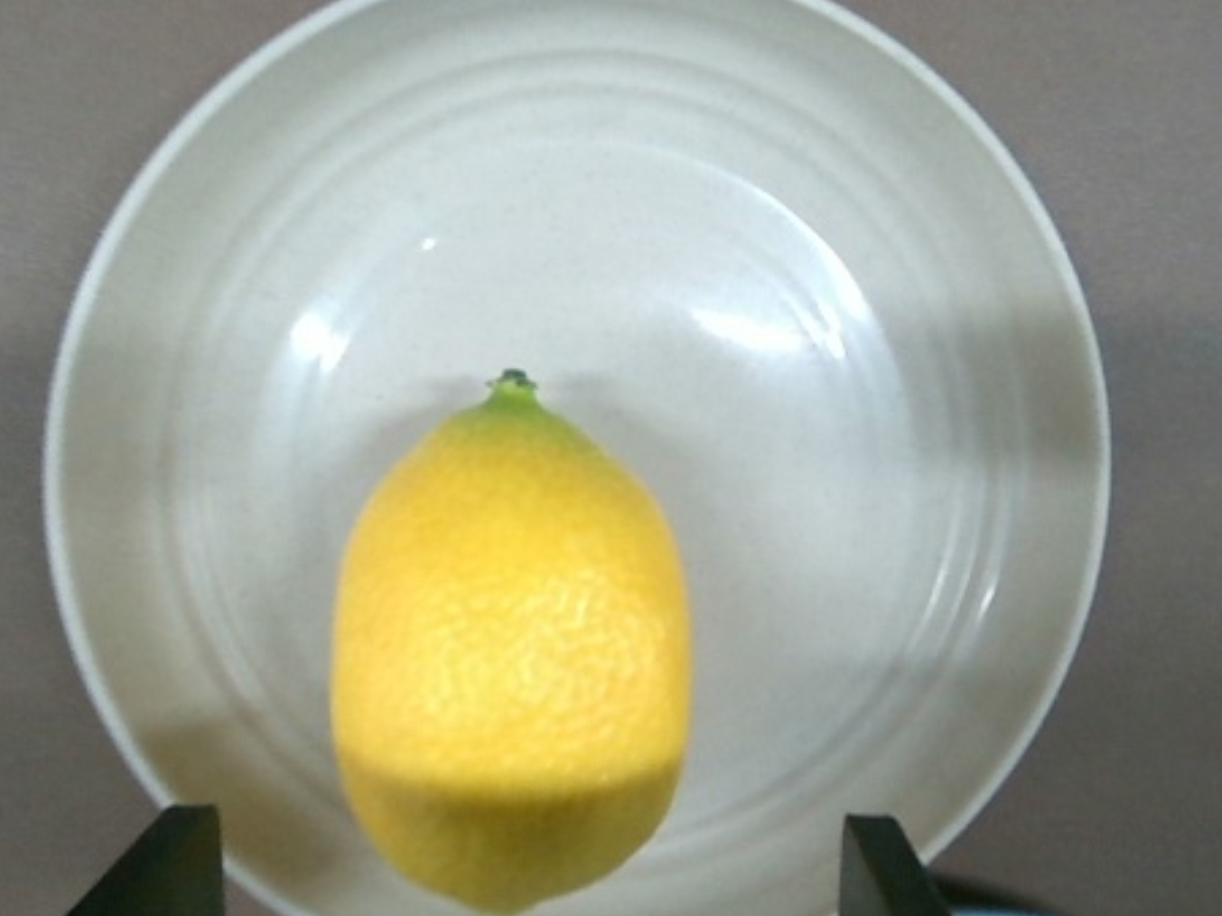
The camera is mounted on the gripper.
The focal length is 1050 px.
Give the position of the lemon in the camera frame (x right, y forward, z up), in millimetres. [-13, 156, -24]
